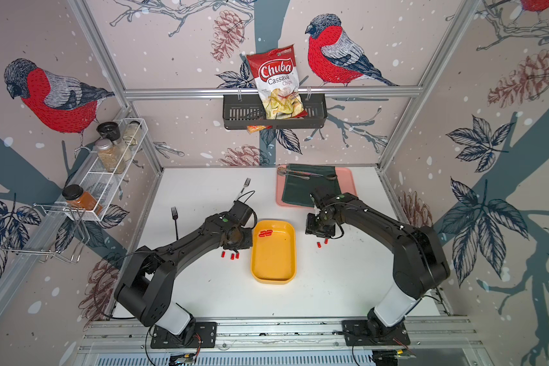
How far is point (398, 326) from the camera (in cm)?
69.0
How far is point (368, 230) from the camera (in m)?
0.575
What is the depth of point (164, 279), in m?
0.432
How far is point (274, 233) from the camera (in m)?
0.980
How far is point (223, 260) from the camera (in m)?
0.915
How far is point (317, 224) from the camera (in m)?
0.791
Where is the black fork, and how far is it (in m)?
(174, 210), 1.051 m
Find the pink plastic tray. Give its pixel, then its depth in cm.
(346, 177), 117.9 cm
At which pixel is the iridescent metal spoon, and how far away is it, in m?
(284, 172), 1.202 m
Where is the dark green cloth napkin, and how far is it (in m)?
(303, 192), 1.119 m
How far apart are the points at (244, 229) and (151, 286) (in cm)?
39.9
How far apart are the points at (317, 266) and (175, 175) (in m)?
0.827
